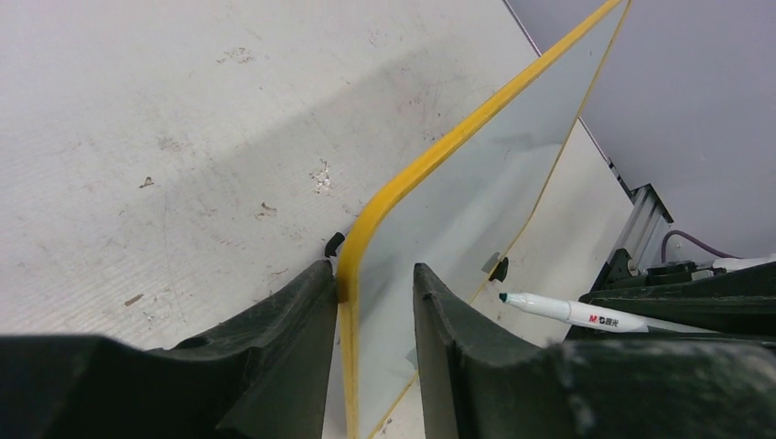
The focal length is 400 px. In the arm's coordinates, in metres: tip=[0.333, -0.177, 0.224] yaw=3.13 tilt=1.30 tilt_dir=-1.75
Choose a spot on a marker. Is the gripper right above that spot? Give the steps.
Marker: pixel (575, 313)
Going straight down, the gripper lands at: (372, 269)
Error right in the image ≈ 0.085 m
Error up in the image ≈ -0.012 m
Image right, in the arm's axes = (cos(yaw), sin(yaw)) = (cos(3.13), sin(3.13)) = (-1.000, 0.012)
Image up, in the arm's axes = (-sin(yaw), cos(yaw)) = (-0.012, -1.000)
Move = error right × image right + error up × image up = 0.085 × (-1.000, 0.012) + (-0.012) × (-0.012, -1.000) = (-0.085, 0.013) m
New position = tip + move = (0.333, -0.177) + (-0.085, 0.013) = (0.248, -0.164) m
Distance to move = √((-0.085)² + 0.013²) = 0.086 m
Lined up (within 0.02 m)? 0.086 ≥ 0.02, so no
